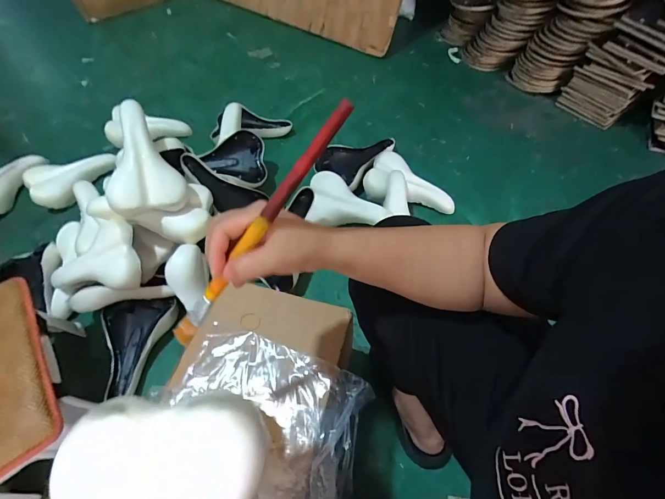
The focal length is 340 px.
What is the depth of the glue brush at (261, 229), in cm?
30.8
